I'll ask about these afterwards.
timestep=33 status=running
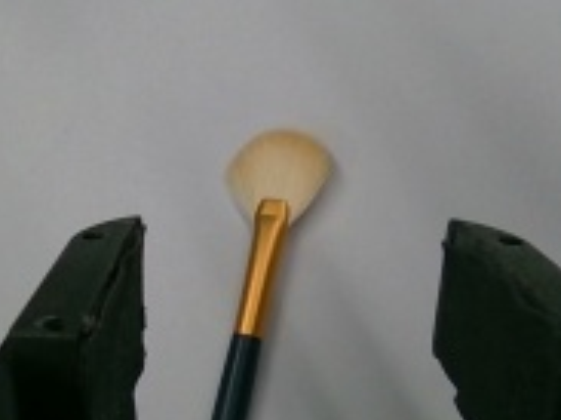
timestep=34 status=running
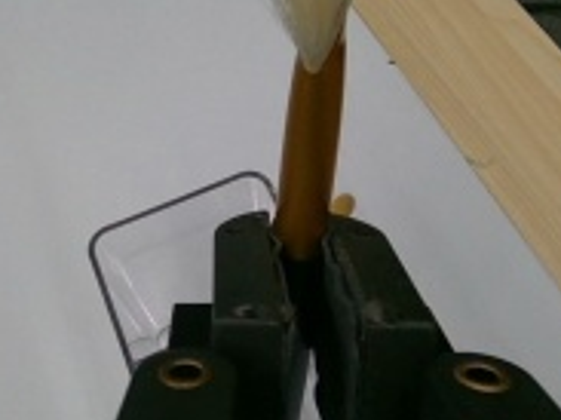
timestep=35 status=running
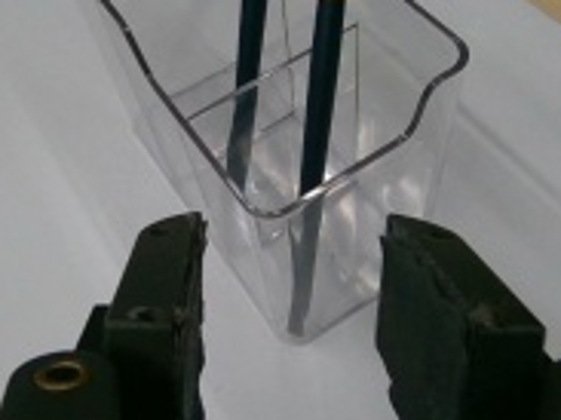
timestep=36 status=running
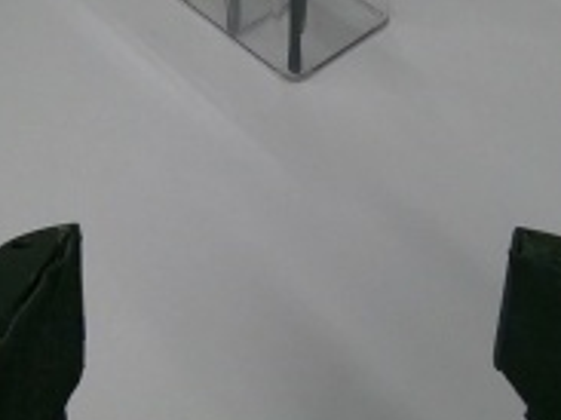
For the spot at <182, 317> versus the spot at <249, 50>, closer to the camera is the spot at <182, 317>.
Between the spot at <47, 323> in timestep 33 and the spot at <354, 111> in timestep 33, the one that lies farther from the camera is the spot at <354, 111> in timestep 33.
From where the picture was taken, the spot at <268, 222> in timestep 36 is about 248 mm away.
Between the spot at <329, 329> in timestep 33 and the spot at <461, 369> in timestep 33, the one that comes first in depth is the spot at <461, 369> in timestep 33.
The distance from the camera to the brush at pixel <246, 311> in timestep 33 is 162 mm.
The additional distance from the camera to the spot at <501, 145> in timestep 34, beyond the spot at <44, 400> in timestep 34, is 93 mm.
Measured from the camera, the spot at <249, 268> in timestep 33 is 167 mm away.
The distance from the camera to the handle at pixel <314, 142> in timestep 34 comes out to 93 mm.
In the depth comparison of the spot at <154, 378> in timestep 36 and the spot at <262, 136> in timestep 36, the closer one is the spot at <154, 378> in timestep 36.
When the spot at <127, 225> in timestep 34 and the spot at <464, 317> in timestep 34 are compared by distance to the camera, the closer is the spot at <127, 225> in timestep 34.
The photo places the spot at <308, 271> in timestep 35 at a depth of 188 mm.
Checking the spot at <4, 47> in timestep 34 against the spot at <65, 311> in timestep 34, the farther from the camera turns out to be the spot at <4, 47> in timestep 34.
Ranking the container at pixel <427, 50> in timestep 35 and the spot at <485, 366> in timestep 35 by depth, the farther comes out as the container at pixel <427, 50> in timestep 35.
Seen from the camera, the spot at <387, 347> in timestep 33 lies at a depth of 164 mm.
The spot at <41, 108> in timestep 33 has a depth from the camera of 193 mm.
